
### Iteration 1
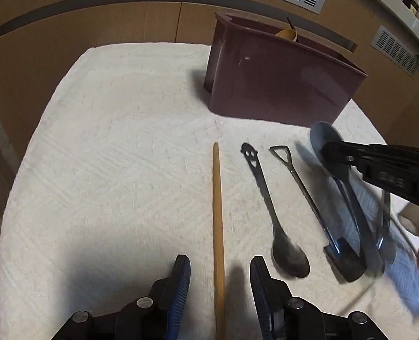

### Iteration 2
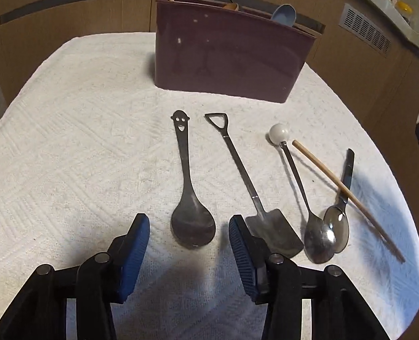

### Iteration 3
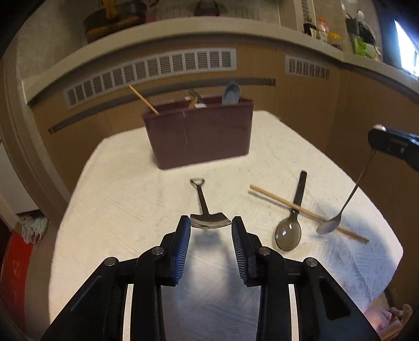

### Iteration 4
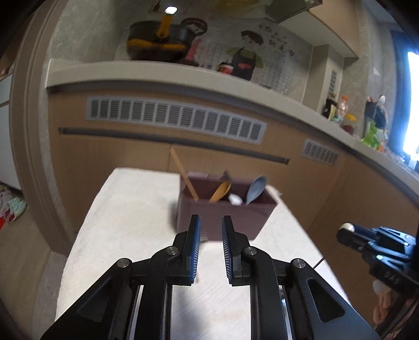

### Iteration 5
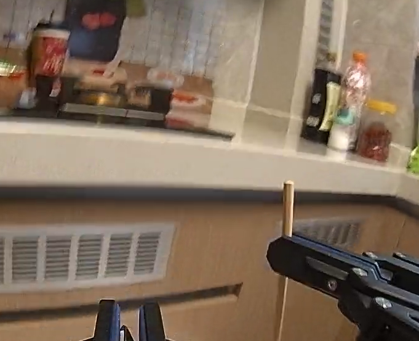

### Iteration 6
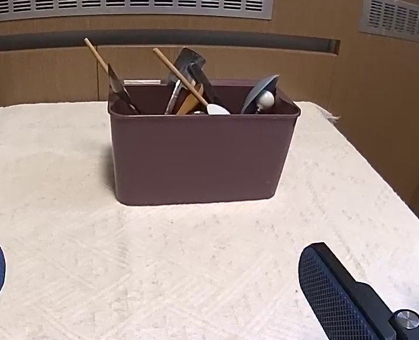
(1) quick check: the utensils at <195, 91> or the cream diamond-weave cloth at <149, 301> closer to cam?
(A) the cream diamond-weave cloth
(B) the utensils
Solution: (A) the cream diamond-weave cloth
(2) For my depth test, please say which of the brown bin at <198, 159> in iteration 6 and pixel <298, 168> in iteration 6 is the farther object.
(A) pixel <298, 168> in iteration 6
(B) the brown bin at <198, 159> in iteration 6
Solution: (A) pixel <298, 168> in iteration 6
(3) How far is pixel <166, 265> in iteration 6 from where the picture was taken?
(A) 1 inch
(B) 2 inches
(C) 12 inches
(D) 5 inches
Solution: (C) 12 inches
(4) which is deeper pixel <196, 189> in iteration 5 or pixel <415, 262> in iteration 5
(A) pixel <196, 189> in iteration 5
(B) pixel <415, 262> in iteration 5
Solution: (A) pixel <196, 189> in iteration 5
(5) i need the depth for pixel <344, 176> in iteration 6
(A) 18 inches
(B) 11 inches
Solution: (A) 18 inches
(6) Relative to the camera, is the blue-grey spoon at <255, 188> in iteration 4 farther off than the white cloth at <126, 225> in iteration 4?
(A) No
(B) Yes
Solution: (B) Yes
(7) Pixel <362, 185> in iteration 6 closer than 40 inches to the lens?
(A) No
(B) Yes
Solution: (B) Yes
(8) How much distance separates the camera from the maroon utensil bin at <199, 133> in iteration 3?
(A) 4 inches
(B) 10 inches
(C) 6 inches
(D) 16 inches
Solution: (B) 10 inches
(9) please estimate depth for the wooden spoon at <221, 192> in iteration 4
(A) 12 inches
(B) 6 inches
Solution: (A) 12 inches
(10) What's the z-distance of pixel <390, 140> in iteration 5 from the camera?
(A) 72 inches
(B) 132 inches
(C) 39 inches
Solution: (C) 39 inches
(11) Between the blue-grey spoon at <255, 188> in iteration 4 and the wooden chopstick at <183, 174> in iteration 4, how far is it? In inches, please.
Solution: 6 inches.
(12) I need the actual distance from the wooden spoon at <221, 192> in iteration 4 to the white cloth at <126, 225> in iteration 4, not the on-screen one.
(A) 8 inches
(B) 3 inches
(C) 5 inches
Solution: (A) 8 inches
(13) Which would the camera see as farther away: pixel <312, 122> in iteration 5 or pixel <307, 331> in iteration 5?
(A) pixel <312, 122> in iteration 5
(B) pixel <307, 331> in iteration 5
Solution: (A) pixel <312, 122> in iteration 5
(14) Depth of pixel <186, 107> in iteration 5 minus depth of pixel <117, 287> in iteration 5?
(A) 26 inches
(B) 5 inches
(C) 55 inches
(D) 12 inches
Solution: (A) 26 inches
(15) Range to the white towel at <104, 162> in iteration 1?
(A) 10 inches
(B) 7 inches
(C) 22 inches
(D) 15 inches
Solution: (B) 7 inches
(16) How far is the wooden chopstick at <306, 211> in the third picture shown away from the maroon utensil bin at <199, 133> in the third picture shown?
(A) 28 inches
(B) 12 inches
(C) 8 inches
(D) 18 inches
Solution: (C) 8 inches
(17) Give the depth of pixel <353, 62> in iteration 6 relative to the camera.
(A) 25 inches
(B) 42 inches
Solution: (A) 25 inches
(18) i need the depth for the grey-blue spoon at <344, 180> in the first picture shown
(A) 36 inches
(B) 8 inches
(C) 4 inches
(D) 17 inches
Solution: (B) 8 inches
